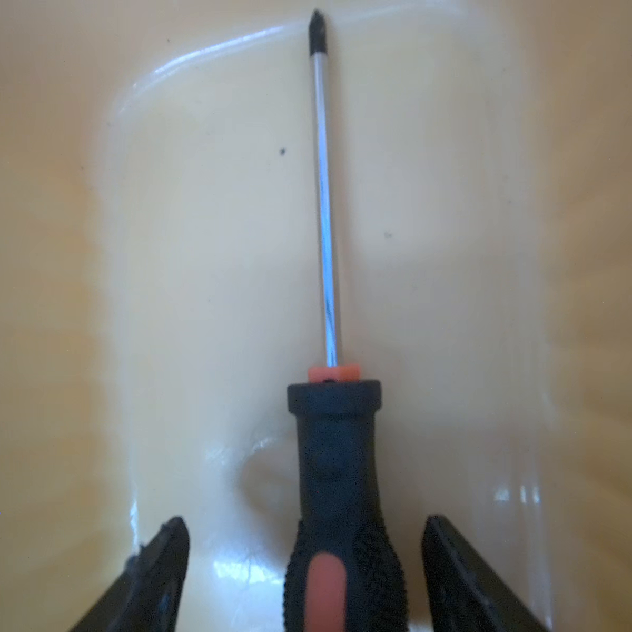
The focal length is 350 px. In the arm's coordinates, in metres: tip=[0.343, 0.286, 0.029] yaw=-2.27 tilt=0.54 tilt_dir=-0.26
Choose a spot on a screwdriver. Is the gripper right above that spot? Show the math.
Screwdriver: pixel (342, 575)
Where the gripper would land: (304, 532)
Gap right in the image: about 0.013 m
Gap up in the image: about -0.003 m
Image right, in the arm's axes = (cos(yaw), sin(yaw)) = (cos(-2.27), sin(-2.27)) = (-0.644, -0.765)
Image up, in the arm's axes = (-sin(yaw), cos(yaw)) = (0.765, -0.644)
Move = gap right * image right + gap up * image up = 0.013 * (-0.644, -0.765) + (-0.003) * (0.765, -0.644) = (-0.011, -0.008) m
Target = tip + move = (0.343, 0.286) + (-0.011, -0.008) = (0.332, 0.278) m
Distance to move = sqrt((-0.011)^2 + (-0.008)^2) = 0.014 m
Lined up (within 0.02 m)? 0.014 < 0.02, so yes
